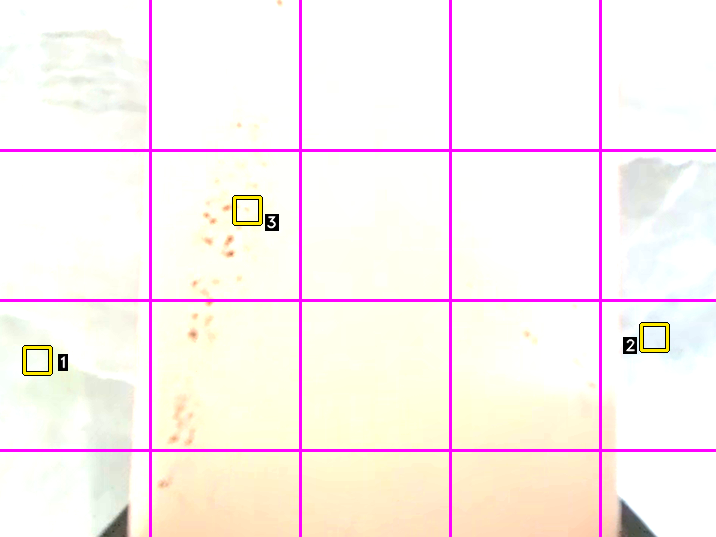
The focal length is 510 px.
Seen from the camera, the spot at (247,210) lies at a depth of 70 millimetres.
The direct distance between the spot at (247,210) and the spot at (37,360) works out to 66 millimetres.
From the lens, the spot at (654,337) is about 100 millimetres away.
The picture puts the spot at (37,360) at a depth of 106 millimetres.
